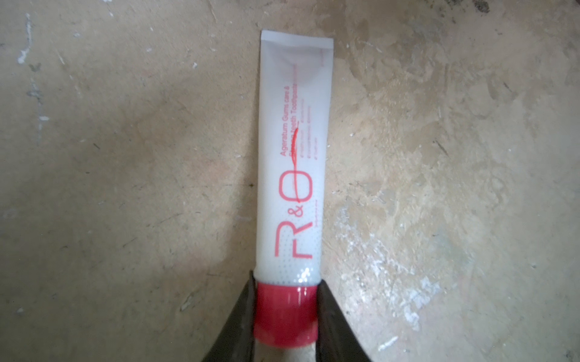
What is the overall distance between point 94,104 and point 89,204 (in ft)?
0.166

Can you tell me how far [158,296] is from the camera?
0.094 m

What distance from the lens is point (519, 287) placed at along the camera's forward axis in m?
0.132

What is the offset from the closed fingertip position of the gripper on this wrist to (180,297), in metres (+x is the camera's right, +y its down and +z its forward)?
(-0.051, 0.002, 0.001)

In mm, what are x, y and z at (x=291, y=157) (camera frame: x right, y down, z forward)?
(1, -9, 97)

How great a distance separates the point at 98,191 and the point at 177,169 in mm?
37

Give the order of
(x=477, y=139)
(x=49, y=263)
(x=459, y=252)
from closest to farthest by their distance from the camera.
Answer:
(x=49, y=263), (x=459, y=252), (x=477, y=139)

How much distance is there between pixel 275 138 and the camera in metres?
0.101

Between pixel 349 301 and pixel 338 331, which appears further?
pixel 349 301

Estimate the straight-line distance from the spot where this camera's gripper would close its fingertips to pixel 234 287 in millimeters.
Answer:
27

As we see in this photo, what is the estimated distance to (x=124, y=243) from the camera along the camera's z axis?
97 millimetres

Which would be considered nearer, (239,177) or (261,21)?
(239,177)

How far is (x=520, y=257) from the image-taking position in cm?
13.7

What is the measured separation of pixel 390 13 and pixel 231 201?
190mm

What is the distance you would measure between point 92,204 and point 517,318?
250 mm

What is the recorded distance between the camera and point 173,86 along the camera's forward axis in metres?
0.118

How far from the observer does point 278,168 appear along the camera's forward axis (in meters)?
0.095

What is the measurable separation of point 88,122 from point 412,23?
0.238 metres

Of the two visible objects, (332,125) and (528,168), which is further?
(528,168)

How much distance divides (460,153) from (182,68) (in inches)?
7.71

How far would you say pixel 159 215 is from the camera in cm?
10.2

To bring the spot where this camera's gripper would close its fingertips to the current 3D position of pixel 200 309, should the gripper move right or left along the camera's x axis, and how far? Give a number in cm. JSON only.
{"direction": "left", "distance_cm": 4.2}

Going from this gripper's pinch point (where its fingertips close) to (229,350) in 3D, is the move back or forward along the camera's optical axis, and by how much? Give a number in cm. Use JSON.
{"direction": "back", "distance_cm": 3.6}

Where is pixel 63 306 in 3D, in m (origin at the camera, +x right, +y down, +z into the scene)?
(-0.097, 0.052, 0.087)

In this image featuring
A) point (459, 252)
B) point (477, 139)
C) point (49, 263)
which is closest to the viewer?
point (49, 263)

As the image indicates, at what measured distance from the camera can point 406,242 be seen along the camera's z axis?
124mm

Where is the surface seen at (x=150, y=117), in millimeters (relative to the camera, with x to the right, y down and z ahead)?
(-76, -31, 112)
